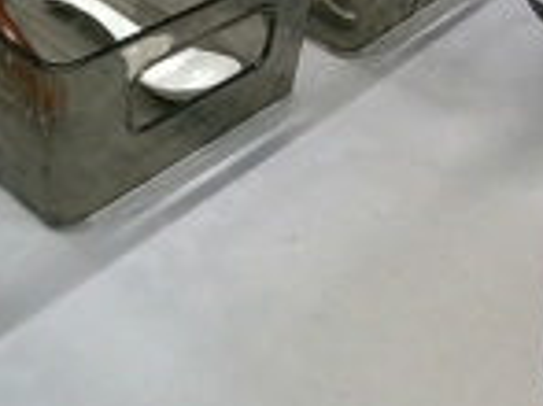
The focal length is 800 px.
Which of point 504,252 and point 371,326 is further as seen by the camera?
point 504,252

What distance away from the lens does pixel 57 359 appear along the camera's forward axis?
10.31 inches

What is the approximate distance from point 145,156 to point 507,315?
0.496 ft

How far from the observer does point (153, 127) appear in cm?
31.2

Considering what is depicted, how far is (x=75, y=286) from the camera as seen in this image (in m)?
0.286

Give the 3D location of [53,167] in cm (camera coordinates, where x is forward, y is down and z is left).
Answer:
(28.3, -1.3, 7.9)

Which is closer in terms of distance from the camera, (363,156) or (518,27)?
(363,156)

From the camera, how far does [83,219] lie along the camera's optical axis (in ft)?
1.014

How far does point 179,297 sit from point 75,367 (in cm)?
4.7

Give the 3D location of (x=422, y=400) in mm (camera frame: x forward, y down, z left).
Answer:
(275, 66, -50)

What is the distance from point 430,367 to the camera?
11.25 inches

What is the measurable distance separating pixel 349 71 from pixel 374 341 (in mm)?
172

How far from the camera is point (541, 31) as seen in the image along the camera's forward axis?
47.8cm

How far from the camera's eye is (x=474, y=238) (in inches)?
13.33

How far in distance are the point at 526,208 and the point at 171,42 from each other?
0.564 feet

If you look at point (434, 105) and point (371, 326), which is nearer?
point (371, 326)

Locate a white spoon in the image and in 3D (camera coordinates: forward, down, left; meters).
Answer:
(145, 46), at (0.279, -0.055, 0.045)

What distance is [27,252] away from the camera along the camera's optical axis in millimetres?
294
